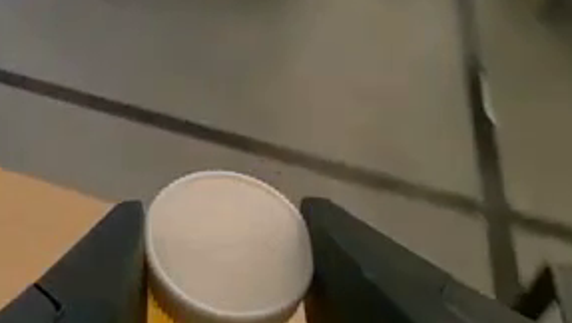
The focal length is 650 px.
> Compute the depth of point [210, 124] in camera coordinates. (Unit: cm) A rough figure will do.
About 196 centimetres.
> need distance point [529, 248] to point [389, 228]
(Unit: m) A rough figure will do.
About 0.38 metres.
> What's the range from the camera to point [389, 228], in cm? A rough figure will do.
About 180 centimetres.
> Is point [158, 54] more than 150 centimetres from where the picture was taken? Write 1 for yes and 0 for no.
1
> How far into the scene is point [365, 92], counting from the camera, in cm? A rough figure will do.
About 230 centimetres.
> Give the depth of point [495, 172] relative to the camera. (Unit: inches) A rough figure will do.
About 83 inches.
